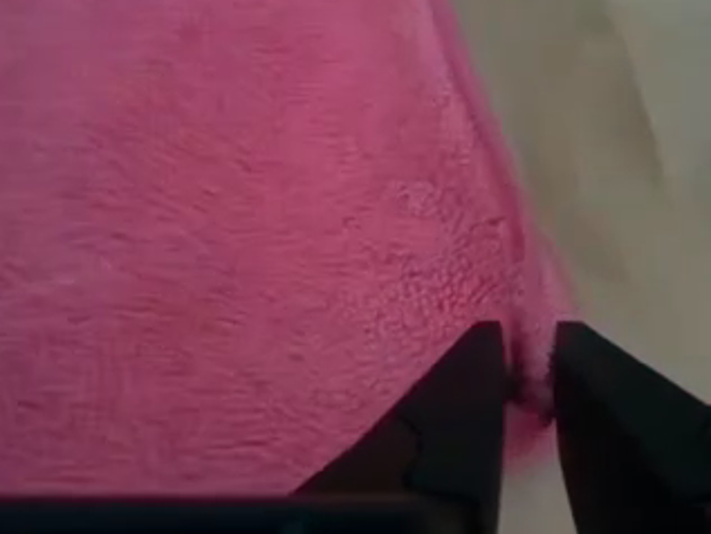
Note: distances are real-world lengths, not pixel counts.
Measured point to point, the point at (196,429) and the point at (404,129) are 8.6 centimetres apart.
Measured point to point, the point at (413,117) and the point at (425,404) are 11.8 centimetres apart.
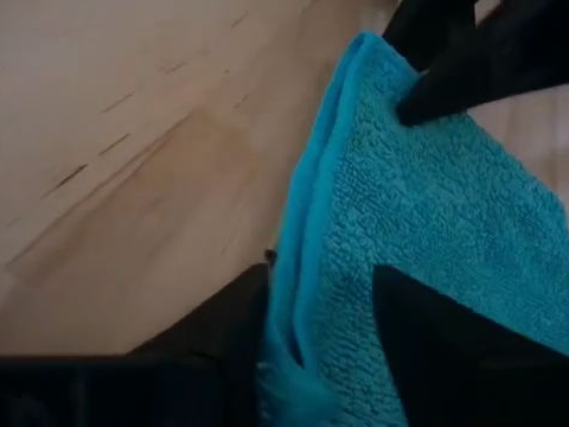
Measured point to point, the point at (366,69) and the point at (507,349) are 10.6 centimetres apart.
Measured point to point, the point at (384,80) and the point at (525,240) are 9.0 centimetres apart.
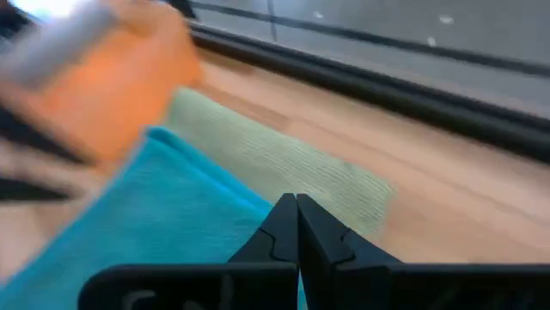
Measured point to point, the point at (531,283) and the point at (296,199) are 6.9 centimetres apart.
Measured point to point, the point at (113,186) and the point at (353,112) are 18.2 centimetres apart.
